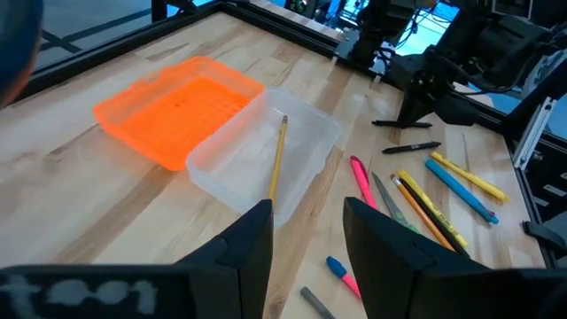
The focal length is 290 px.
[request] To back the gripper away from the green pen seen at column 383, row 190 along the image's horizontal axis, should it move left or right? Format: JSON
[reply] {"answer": "left"}
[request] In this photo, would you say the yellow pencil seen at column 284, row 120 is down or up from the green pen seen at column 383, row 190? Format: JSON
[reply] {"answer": "up"}
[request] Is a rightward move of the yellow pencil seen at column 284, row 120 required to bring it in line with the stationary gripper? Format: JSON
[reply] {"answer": true}
